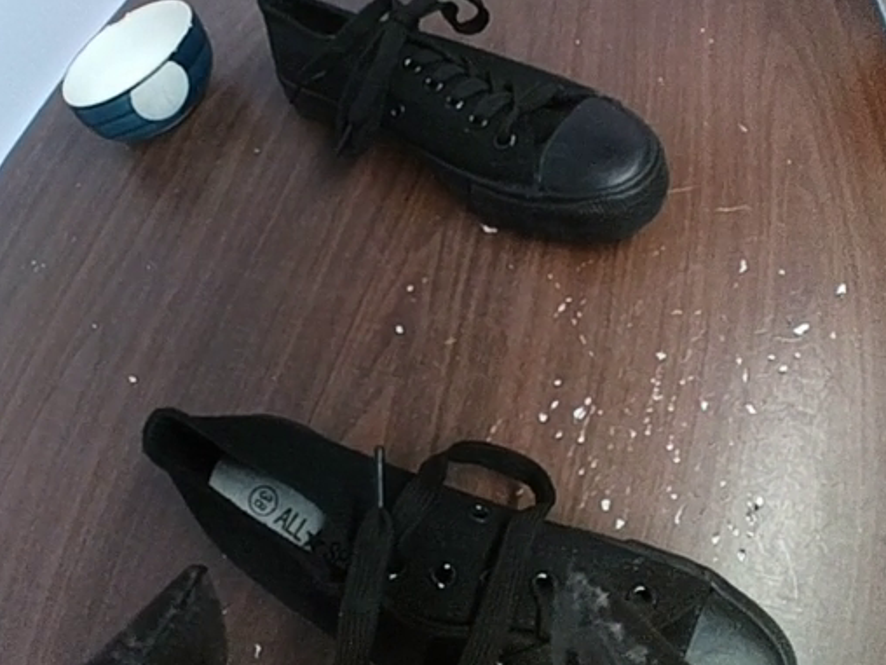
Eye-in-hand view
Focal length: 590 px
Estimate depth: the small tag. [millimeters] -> About 195 millimeters
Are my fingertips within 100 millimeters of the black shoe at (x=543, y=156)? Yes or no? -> No
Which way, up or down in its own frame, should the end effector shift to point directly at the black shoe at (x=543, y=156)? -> Up
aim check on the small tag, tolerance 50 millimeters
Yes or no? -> No
